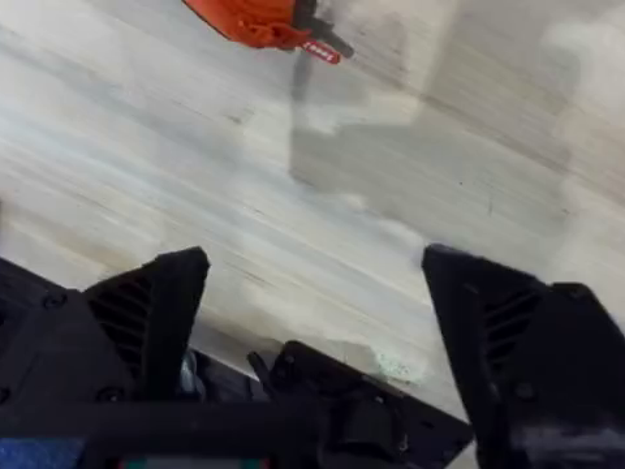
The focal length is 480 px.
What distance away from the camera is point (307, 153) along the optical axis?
1.189 ft

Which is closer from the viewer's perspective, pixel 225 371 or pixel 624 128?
pixel 624 128

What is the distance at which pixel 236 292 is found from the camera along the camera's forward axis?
1.431 feet

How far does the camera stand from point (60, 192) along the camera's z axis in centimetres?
41.9

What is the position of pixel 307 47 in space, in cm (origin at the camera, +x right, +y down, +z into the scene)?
(-0.3, -12.5, 31.5)

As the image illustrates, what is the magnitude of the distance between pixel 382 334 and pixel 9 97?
1.218 ft

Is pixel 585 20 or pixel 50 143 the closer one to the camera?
pixel 585 20

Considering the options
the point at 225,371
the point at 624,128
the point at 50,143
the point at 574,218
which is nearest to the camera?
the point at 624,128

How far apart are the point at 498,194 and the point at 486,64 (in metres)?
0.094

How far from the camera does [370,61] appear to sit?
0.324m

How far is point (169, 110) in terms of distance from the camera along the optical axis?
1.199ft

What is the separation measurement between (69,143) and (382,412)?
1.172 ft

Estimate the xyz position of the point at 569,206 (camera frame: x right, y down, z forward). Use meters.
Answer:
(0.187, -0.020, 0.346)

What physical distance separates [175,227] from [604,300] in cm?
35.7

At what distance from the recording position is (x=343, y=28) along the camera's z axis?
31.7cm

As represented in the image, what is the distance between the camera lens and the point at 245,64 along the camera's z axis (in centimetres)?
34.0

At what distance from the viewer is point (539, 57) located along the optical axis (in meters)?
0.305

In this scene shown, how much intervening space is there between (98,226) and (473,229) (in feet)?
1.058

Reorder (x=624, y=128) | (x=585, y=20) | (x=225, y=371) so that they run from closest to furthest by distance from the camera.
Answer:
1. (x=585, y=20)
2. (x=624, y=128)
3. (x=225, y=371)

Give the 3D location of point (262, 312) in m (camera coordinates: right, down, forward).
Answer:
(-0.046, 0.072, 0.442)

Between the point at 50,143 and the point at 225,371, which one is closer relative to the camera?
the point at 50,143

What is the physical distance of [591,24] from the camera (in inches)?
11.48

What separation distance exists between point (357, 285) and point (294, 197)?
9.5 centimetres
